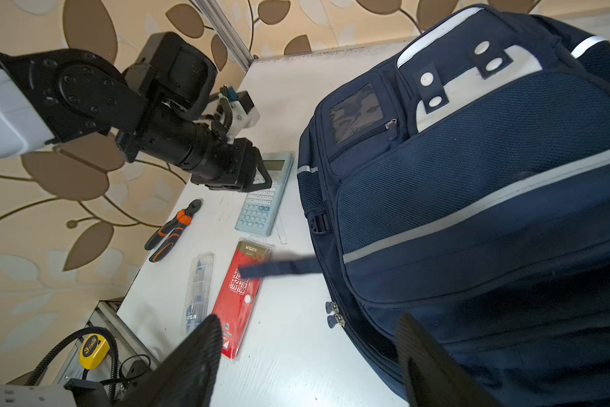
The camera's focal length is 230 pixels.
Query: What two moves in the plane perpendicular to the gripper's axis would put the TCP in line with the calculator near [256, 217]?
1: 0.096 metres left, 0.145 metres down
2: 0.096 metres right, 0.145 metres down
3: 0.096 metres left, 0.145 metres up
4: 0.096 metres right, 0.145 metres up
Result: 1: 0.096 metres left, 0.145 metres down
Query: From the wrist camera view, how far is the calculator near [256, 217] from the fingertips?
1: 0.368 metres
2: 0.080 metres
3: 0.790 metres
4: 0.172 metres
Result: 1: 0.368 metres
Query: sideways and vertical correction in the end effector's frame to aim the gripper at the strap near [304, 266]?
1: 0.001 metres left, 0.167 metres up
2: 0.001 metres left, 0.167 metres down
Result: 2: 0.001 metres left, 0.167 metres down
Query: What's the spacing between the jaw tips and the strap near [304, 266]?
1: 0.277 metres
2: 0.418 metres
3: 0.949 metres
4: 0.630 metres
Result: 1: 0.277 metres
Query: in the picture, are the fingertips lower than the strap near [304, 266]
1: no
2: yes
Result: 2: yes
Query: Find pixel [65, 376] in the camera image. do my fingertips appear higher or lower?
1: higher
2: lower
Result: 1: higher
